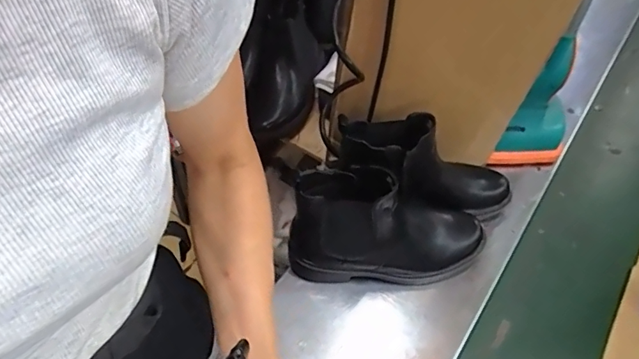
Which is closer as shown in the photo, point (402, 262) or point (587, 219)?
point (402, 262)

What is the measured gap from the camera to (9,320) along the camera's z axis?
0.710 feet

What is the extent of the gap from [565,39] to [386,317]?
41.7cm

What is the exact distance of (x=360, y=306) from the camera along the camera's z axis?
0.601 metres

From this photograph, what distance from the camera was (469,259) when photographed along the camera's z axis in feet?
2.072

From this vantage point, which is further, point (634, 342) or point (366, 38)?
point (634, 342)

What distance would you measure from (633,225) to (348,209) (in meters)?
0.530

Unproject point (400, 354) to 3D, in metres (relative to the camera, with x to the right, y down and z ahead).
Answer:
(0.096, 0.208, 0.567)

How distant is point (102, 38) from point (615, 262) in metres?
0.745

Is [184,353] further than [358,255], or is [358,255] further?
[358,255]

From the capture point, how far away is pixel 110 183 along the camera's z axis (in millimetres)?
232

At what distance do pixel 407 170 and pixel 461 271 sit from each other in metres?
0.159

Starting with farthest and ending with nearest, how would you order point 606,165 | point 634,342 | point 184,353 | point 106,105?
point 606,165, point 634,342, point 184,353, point 106,105

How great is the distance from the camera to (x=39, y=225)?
0.704 ft

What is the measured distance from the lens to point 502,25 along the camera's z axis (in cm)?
67.6

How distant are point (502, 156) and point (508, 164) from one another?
18 mm

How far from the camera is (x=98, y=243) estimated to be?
9.21 inches

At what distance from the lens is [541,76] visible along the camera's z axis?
0.658 m

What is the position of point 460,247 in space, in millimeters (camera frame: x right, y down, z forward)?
(184, 89, 626)

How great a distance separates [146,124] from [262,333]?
23.4cm

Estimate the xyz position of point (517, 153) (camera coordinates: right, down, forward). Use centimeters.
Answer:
(31.2, -4.1, 75.6)

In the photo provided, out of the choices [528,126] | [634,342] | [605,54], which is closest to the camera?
[634,342]

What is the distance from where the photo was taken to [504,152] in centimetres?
75.5
